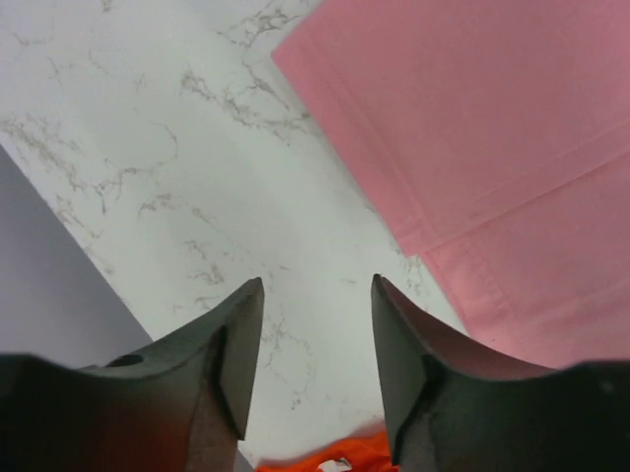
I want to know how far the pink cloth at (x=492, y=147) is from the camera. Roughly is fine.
It's 18 centimeters away.
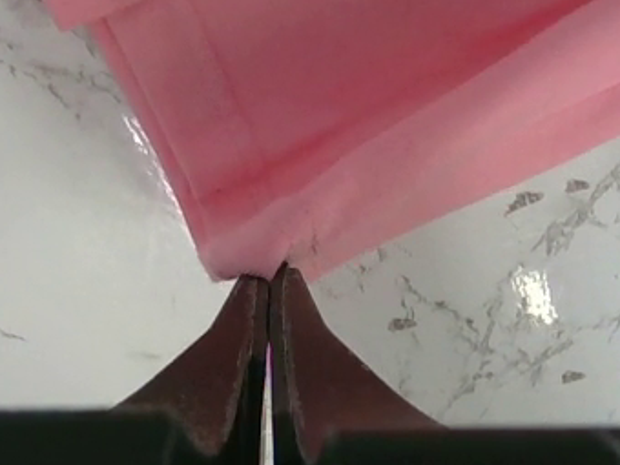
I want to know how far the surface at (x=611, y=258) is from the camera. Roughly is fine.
It's 28 centimeters away.
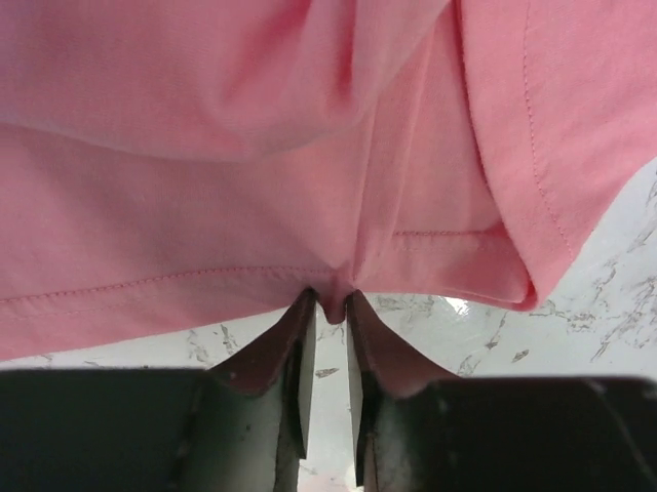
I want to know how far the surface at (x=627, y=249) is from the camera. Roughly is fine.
It's 17 centimeters away.
